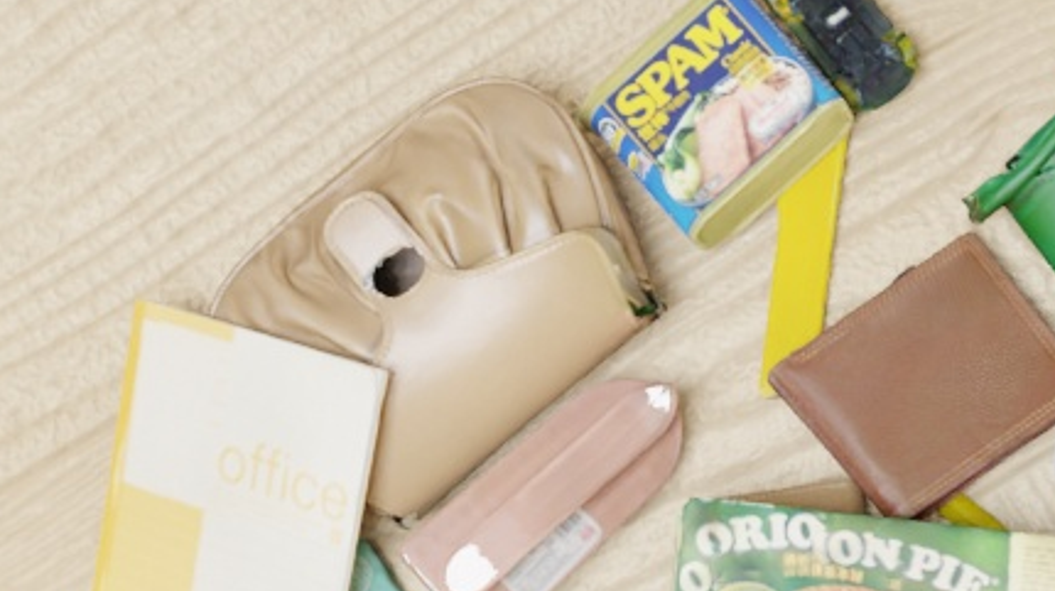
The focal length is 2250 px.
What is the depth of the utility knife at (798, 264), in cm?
108.1
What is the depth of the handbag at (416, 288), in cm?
104.0
